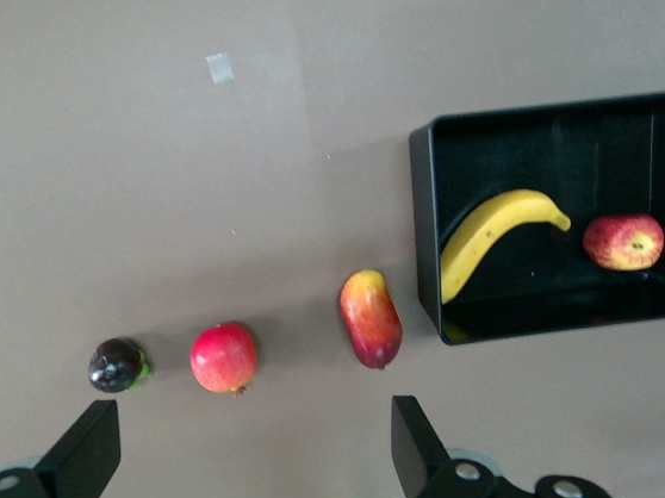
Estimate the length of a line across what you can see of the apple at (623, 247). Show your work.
Actual span ~ 6.3 cm
Endpoints: (623, 215), (623, 269)
Span in the image = 269 - 215 = 54 px
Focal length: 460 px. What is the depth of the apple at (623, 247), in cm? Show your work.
Distance = focal length * actual span / span in the image = 460 * 6.3 / 54 = 53.7 cm
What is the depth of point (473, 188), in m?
0.56
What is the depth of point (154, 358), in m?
0.58
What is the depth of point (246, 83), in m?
0.53
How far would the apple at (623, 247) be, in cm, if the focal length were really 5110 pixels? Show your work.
Distance = focal length * actual span / span in the image = 5110 * 6.3 / 54 = 596.2 cm
